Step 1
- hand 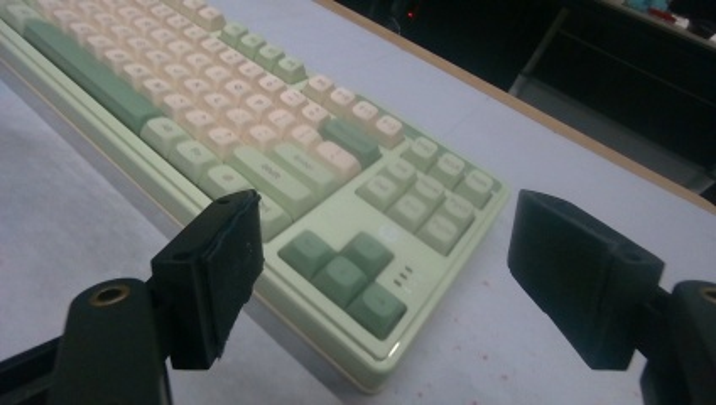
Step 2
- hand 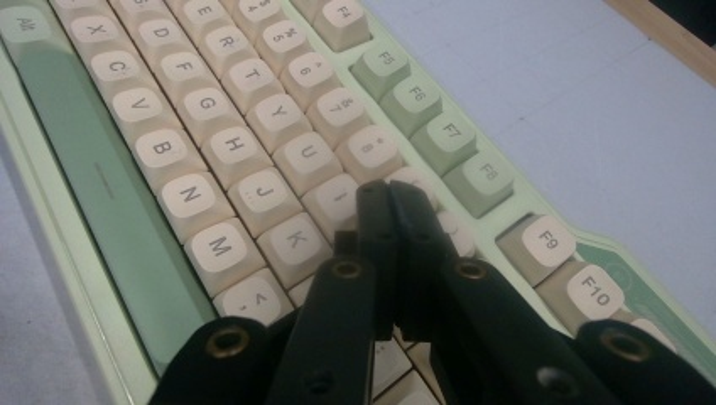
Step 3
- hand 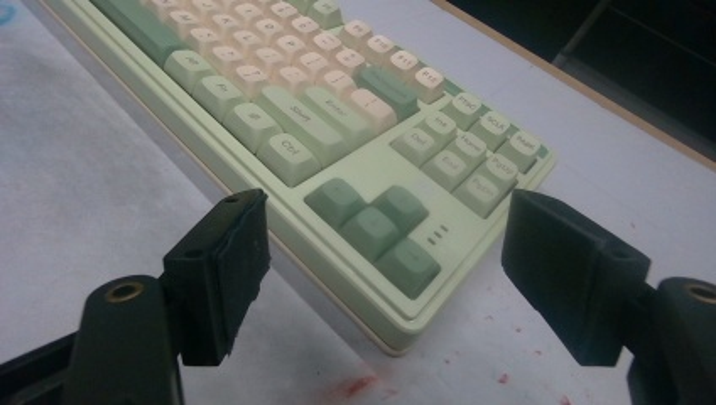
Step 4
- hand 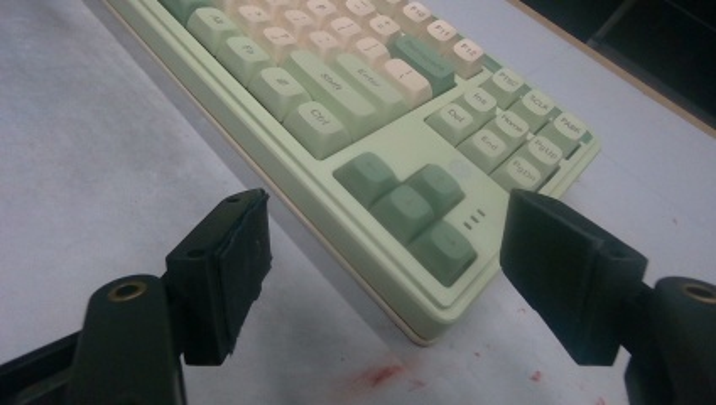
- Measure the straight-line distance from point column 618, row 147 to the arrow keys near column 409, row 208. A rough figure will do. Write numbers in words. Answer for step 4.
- twenty-two centimetres
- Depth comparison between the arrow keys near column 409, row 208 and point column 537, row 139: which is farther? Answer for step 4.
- point column 537, row 139
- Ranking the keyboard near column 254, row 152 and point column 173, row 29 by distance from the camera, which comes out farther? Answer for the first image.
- point column 173, row 29
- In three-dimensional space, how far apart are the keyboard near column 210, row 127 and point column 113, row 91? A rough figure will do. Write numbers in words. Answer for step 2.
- three centimetres
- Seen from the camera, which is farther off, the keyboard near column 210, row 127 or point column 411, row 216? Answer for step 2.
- the keyboard near column 210, row 127
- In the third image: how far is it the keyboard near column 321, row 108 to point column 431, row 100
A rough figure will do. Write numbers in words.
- seven centimetres
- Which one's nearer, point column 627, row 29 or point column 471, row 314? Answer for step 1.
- point column 471, row 314
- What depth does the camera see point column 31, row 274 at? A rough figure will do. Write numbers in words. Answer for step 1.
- fifteen centimetres
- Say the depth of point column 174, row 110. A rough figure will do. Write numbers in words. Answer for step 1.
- twenty centimetres
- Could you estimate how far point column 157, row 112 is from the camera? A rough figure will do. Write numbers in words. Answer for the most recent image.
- sixteen centimetres
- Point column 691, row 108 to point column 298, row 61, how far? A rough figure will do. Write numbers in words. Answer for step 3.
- one hundred sixty-three centimetres
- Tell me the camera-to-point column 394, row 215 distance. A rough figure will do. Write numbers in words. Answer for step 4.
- thirteen centimetres
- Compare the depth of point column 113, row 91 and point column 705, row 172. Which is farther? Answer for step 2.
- point column 705, row 172
